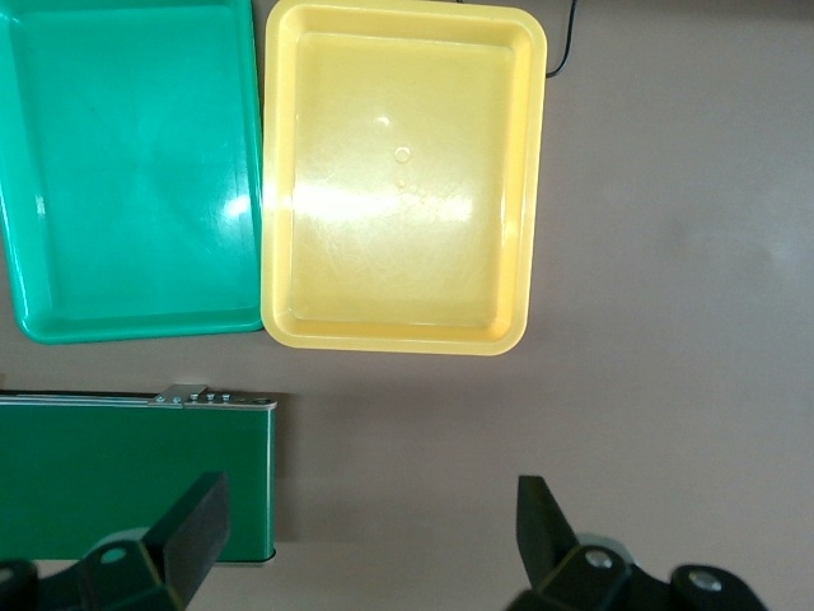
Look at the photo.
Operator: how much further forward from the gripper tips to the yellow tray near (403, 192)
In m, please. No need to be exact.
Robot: 0.36 m
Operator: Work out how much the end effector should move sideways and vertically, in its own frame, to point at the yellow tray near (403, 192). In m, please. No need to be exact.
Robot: right 0.01 m; up 0.14 m
